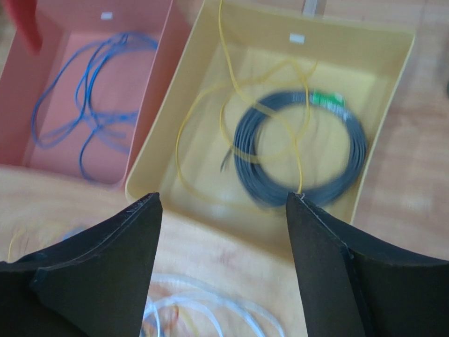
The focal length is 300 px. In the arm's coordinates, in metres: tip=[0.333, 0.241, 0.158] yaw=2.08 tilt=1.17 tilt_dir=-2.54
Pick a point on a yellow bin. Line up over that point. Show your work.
Yellow bin: at (355, 53)
Spot straight below the gripper: (257, 226)
Error right in the picture ≈ 0.096 m
Error up in the picture ≈ 0.147 m
Picture right, in the arm's axes = (cos(yaw), sin(yaw)) = (cos(2.08), sin(2.08)) = (-0.487, 0.873)
Picture up, in the arm's axes = (-sin(yaw), cos(yaw)) = (-0.873, -0.487)
Move = error right × picture right + error up × picture up = 0.096 × (-0.487, 0.873) + 0.147 × (-0.873, -0.487) = (-0.175, 0.012) m
Target = tip + move = (0.333, 0.241) + (-0.175, 0.012) = (0.158, 0.253) m
Distance to move = √((-0.175)² + 0.012²) = 0.175 m
Lined up before moving (within 0.02 m)? 0.175 ≥ 0.02, so no
